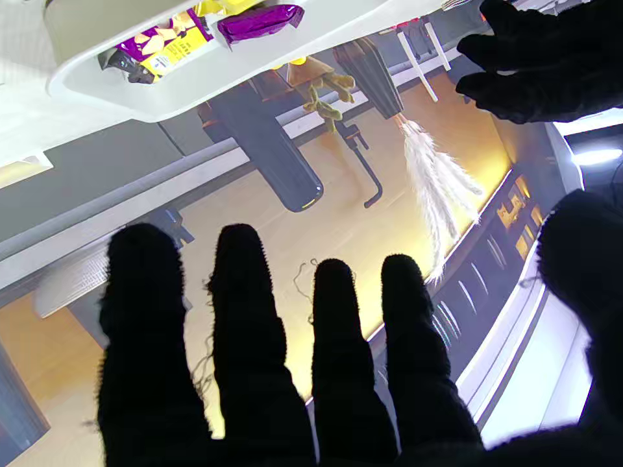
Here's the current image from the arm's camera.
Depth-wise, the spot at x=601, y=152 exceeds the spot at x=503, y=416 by two hundred ninety-four centimetres.
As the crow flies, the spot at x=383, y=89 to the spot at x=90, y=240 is sixty-one centimetres.
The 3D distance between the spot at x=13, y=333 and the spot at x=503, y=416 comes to eighty-three centimetres.
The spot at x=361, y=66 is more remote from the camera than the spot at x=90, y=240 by twenty-nine centimetres.
